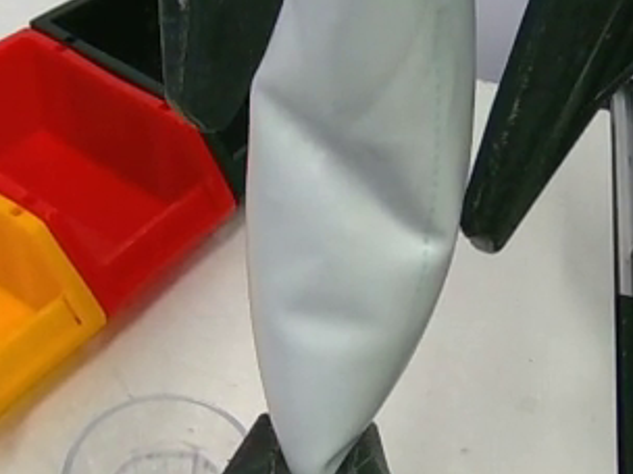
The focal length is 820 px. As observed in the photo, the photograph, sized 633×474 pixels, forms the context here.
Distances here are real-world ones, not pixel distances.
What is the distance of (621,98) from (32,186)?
500mm

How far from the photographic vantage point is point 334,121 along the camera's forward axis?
0.319 ft

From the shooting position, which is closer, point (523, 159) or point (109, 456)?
point (523, 159)

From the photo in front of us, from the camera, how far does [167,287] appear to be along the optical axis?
53.0 cm

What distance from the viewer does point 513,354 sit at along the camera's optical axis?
0.524 meters

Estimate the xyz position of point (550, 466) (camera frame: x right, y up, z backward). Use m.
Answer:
(0.139, -0.136, -0.468)

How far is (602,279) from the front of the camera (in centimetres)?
58.0

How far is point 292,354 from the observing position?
10.8 cm

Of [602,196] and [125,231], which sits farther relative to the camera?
[602,196]

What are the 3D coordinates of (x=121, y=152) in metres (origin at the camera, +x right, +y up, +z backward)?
(-0.132, 0.056, -0.571)

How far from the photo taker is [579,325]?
547mm

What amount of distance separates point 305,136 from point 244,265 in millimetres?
455

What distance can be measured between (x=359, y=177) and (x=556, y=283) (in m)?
0.502

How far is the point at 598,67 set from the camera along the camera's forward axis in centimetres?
10.2

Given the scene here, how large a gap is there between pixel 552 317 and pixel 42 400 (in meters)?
0.331

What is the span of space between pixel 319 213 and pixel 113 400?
1.299 feet

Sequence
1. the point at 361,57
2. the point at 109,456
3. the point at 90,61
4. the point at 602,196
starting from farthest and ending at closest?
the point at 602,196 > the point at 90,61 > the point at 109,456 > the point at 361,57

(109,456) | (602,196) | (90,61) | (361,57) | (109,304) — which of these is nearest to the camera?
(361,57)

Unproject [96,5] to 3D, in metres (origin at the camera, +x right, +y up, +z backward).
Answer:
(-0.154, 0.161, -0.604)

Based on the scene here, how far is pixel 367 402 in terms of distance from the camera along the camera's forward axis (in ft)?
0.354

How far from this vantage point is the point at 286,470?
110 millimetres

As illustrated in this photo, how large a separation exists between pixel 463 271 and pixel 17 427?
1.002 ft
